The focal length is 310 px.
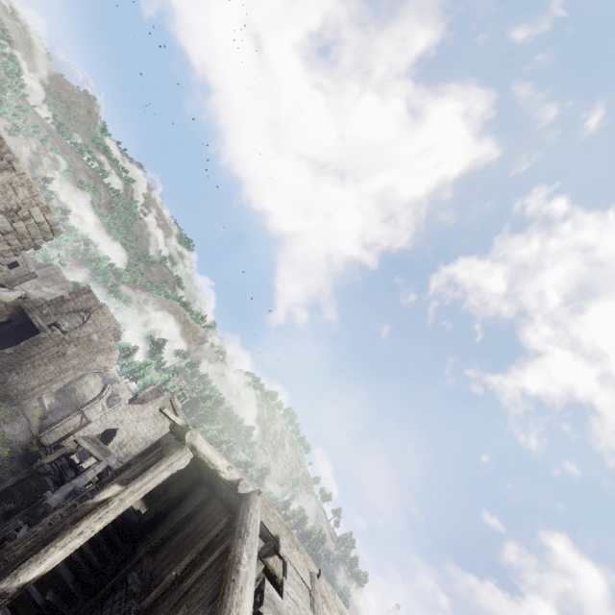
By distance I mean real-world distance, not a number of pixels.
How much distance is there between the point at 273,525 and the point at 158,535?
4266 millimetres

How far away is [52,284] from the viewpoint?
218 feet

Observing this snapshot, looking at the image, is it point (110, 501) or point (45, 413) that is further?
point (45, 413)

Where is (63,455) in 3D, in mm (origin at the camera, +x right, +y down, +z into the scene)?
(-17936, 10860, 22641)

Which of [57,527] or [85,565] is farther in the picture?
[85,565]

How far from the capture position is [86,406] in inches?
1232

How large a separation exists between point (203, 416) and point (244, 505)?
76959mm

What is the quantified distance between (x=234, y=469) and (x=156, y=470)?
194 cm

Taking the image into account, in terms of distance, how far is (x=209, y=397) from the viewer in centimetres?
7994

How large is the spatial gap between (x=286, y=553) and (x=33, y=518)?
34.1 ft

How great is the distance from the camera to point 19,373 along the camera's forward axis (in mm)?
29328

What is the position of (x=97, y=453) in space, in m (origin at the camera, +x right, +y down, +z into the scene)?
(-14.77, 10.24, 21.62)

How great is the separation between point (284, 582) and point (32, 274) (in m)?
43.7

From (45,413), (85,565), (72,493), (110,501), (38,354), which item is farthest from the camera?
(45,413)

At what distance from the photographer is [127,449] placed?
32.0 meters

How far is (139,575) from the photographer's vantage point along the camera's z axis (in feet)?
25.3

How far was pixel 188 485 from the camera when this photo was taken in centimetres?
1132

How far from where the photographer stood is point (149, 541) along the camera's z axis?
31.0ft

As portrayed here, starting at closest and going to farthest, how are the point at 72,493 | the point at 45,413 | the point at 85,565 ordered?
the point at 85,565
the point at 72,493
the point at 45,413

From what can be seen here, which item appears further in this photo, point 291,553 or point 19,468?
point 19,468

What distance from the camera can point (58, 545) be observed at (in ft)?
20.1

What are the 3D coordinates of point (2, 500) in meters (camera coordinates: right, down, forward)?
(-19.15, 12.09, 19.30)

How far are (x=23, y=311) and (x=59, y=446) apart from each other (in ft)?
43.2
